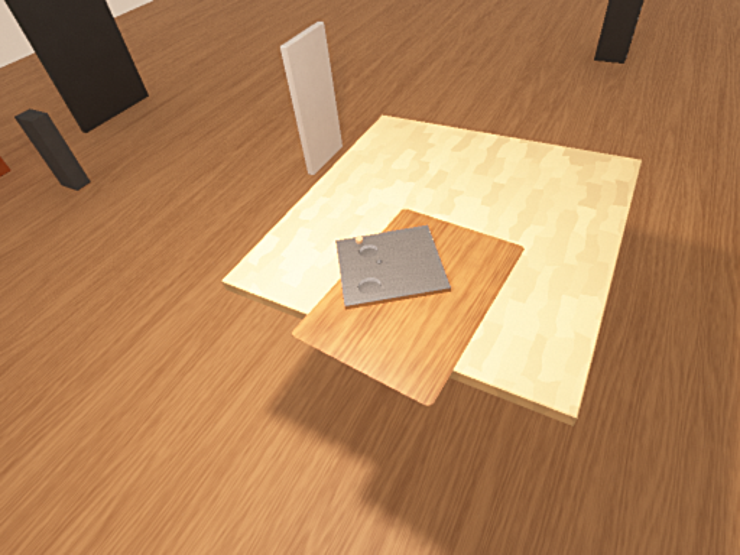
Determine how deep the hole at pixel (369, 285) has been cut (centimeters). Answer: about 1.0 cm
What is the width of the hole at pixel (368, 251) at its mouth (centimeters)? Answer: about 3.9 cm
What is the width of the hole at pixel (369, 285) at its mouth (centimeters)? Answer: about 4.4 cm
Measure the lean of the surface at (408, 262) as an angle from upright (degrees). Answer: about 90°
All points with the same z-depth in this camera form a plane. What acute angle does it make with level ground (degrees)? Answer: about 44°
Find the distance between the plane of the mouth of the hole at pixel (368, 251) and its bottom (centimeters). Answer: about 1.0 cm
